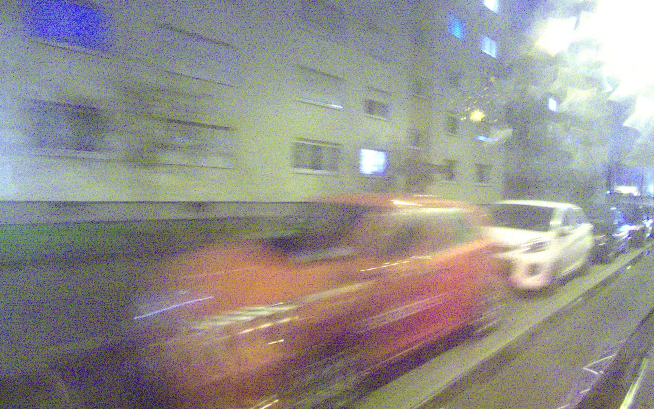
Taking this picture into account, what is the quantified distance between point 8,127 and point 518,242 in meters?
11.6

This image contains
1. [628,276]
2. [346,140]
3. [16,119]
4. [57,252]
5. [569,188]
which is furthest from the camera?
[569,188]

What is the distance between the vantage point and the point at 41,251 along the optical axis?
19.4 ft

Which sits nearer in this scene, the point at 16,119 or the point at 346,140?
the point at 16,119

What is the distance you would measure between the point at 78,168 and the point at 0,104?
2098mm

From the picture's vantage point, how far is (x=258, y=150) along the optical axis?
12.4 meters

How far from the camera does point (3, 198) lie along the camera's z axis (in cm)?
838

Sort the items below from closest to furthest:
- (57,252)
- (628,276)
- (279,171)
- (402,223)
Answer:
1. (402,223)
2. (57,252)
3. (628,276)
4. (279,171)

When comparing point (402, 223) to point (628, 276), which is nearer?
point (402, 223)

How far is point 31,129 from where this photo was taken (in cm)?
876

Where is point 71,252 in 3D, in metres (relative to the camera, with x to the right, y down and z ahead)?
(-4.46, 0.88, 6.00)

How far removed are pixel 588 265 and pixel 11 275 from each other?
33.1 ft

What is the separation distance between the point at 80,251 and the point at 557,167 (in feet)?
140

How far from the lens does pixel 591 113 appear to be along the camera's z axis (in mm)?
43293

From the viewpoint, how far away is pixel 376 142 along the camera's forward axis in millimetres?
16133

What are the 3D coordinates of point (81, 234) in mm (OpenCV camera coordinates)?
(-5121, 695, 7171)

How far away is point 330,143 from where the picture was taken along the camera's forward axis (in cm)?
1472

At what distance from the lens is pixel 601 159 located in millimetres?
45804

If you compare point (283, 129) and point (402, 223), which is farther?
point (283, 129)

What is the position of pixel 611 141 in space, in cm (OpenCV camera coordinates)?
(4103, -801, 4802)

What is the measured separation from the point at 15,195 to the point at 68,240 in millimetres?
3349

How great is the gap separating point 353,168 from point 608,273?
9869 millimetres

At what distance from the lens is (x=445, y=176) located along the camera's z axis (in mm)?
19667
